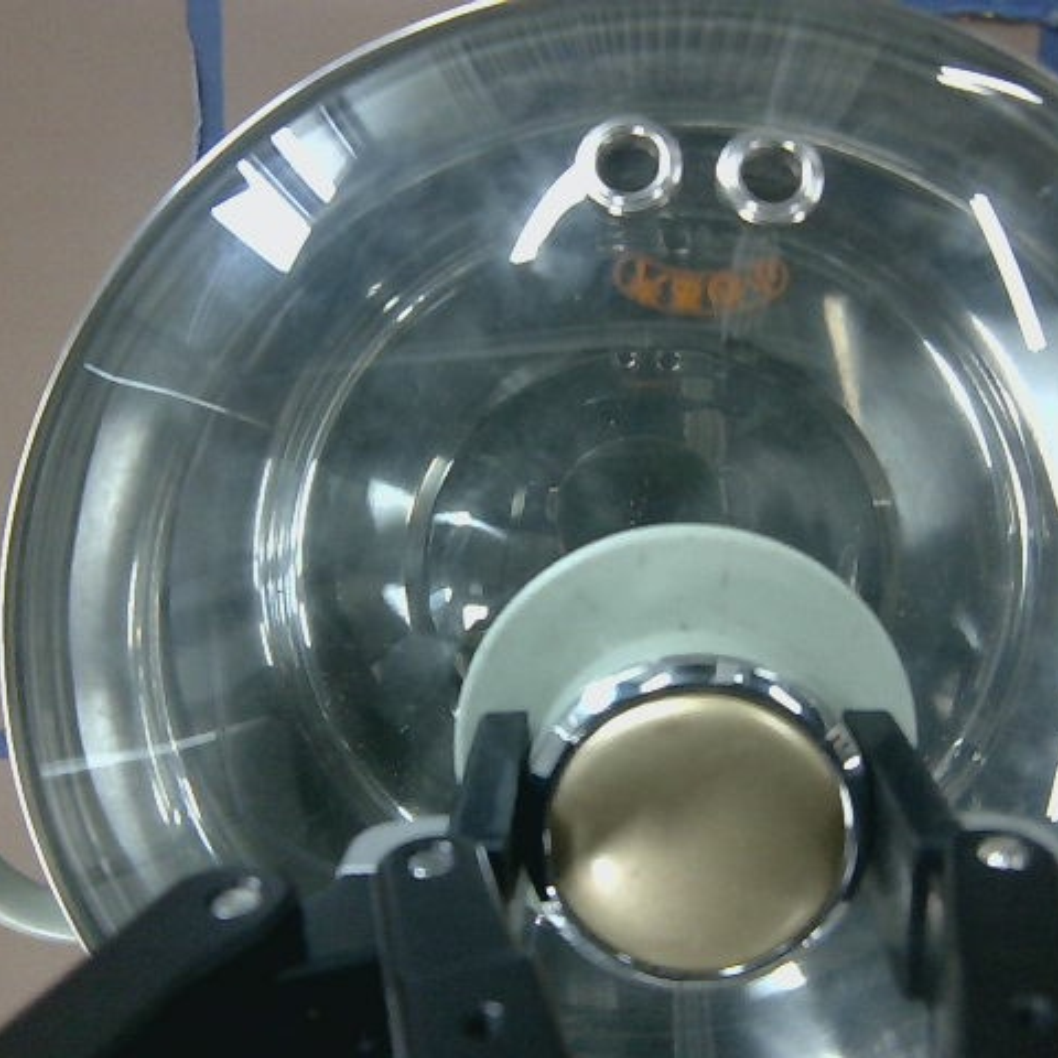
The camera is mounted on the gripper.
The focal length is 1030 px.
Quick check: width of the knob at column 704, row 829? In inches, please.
About 1.4 in across.
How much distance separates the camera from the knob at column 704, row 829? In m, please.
The knob at column 704, row 829 sits about 0.126 m away.
